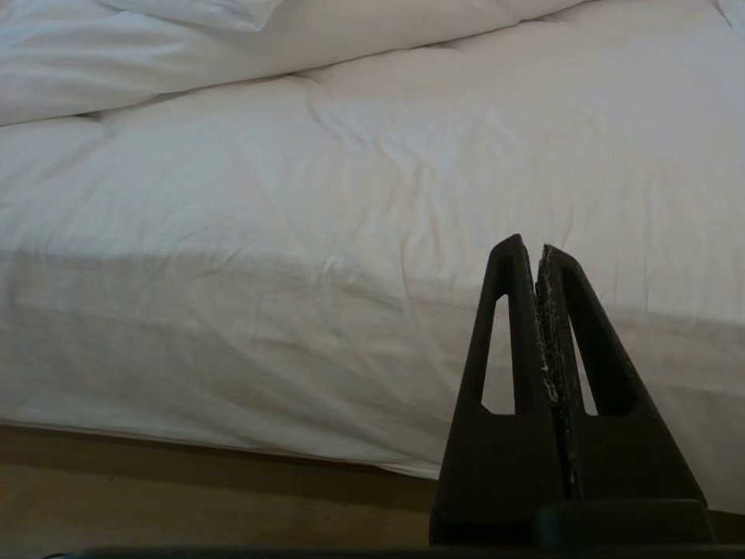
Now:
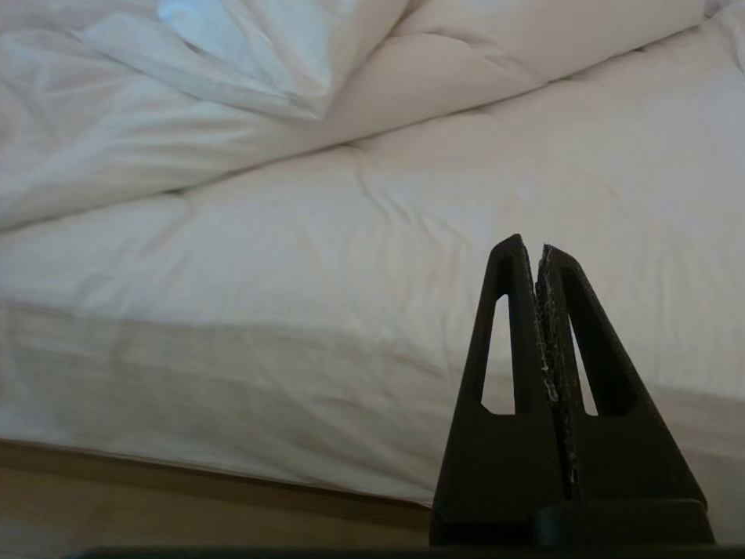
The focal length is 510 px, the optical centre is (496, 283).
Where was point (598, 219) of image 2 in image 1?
[577, 142]
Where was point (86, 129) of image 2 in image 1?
out of view
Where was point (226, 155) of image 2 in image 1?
[151, 75]
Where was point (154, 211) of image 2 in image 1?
[63, 134]
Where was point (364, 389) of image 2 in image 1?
[311, 327]
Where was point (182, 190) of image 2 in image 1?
[99, 114]
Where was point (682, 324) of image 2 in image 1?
[674, 245]
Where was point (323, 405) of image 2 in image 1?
[264, 350]
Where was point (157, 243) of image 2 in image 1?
[64, 166]
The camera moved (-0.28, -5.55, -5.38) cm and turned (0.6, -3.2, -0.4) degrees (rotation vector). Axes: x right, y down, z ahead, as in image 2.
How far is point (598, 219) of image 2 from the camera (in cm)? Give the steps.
Same point in image 1: (577, 142)
Lens distortion: small
Without the rotation = (577, 142) rotated by (-0.6, 3.2, 0.4) degrees = (607, 147)
Disparity in y = 147 − 219 = -72 px
Pixels from centre = 147 − 283 = -136 px
Depth = (focal length × move down − pixels from centre × move ahead) ÷ disparity = (510 × (-5.55) − (-136) × (-5.38)) ÷ (-72) = (-2830.5 − 731.68) ÷ (-72) = -3562.18 ÷ (-72) = 49.5 cm
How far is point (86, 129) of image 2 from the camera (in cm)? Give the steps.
Same point in image 1: out of view, so can't triangulate
Estimated depth ≈ 57.4 cm
